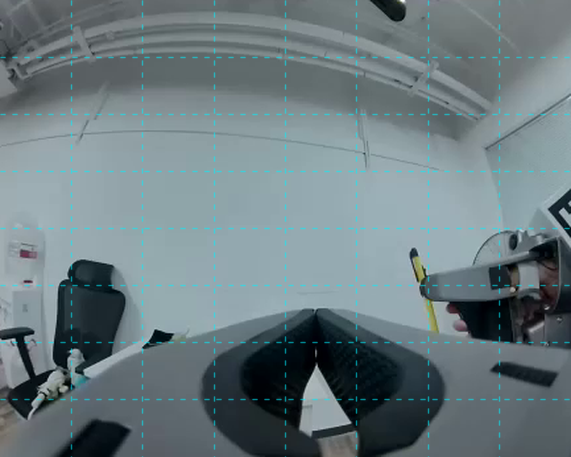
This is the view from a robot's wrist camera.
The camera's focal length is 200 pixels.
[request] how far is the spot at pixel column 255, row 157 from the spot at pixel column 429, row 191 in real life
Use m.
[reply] 1.50 meters
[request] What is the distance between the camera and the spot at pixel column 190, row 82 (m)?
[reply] 1.51 meters
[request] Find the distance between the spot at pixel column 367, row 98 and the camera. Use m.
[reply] 1.64 meters
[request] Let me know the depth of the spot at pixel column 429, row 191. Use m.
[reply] 1.46 meters
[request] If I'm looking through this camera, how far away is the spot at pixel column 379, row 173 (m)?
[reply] 1.45 meters
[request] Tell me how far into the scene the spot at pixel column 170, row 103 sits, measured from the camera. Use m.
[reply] 1.44 meters
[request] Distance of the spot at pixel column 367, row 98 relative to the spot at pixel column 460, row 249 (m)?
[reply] 1.72 meters
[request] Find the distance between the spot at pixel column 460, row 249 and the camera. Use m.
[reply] 1.36 meters
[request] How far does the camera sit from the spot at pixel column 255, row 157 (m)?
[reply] 1.39 meters
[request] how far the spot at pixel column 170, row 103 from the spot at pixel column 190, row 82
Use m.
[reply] 0.30 meters
